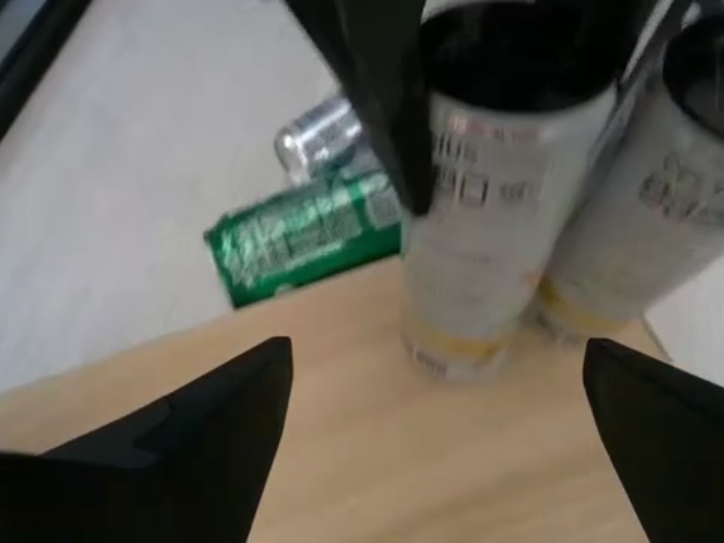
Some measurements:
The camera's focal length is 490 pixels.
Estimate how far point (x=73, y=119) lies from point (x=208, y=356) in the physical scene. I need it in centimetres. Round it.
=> 26 centimetres
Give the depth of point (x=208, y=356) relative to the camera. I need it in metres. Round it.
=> 0.26 metres
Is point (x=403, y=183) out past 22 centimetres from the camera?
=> Nope
